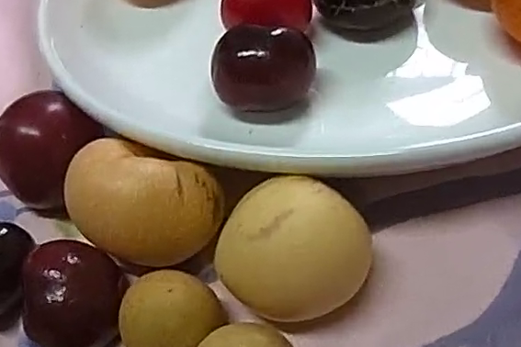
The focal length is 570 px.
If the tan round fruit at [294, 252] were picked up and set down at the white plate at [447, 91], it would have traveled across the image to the right.
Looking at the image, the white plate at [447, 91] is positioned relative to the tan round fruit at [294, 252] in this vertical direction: up.
